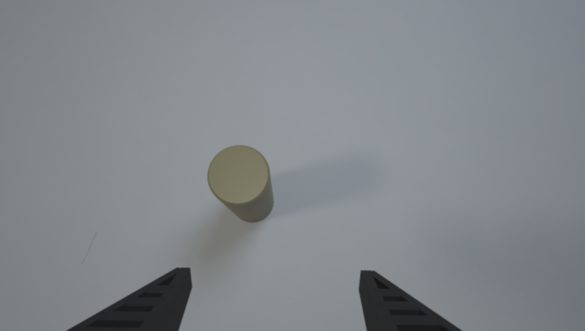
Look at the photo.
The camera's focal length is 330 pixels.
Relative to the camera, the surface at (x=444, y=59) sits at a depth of 10 in.
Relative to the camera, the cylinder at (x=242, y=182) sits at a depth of 6 in.
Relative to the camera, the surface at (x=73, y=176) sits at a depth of 9 in.
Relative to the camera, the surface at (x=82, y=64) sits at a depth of 10 in.
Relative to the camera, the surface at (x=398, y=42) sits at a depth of 10 in.
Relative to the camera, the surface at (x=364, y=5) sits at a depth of 11 in.
